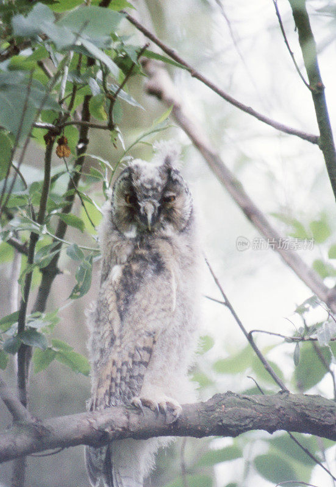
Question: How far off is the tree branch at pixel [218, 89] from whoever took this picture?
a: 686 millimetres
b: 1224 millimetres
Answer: a

